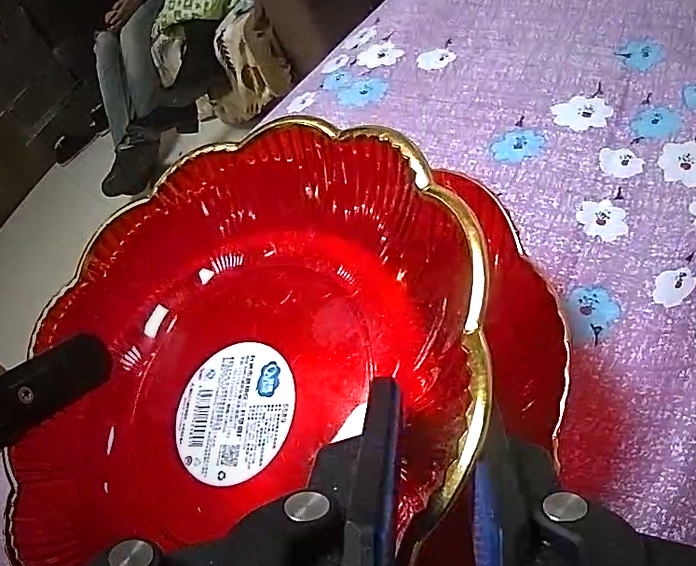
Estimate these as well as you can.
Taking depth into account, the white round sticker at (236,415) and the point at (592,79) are two hundred ten millimetres apart.
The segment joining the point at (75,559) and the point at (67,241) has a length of two thousand two hundred fourteen millimetres.
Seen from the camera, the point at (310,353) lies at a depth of one hundred fifty-seven millimetres.
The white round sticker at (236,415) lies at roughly one hundred fifty-nine millimetres from the camera.
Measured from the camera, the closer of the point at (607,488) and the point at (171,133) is the point at (607,488).
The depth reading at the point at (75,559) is one hundred forty-three millimetres.
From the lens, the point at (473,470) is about ninety-three millimetres away.
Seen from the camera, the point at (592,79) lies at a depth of two hundred thirty-five millimetres.
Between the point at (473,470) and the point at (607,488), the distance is sixty-nine millimetres.
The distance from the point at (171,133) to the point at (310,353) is two thousand one hundred thirty-one millimetres.
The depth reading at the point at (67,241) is two thousand eighty-four millimetres.
